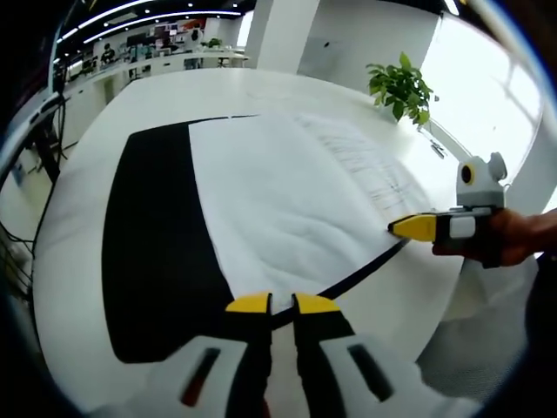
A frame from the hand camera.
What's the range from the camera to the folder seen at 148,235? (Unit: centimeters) 12.9
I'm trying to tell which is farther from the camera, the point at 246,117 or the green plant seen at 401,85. green plant seen at 401,85
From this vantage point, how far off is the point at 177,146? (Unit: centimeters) 21.3
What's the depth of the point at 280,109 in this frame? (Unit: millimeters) 372
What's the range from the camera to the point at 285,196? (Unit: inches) 7.4
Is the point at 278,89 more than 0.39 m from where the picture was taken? yes
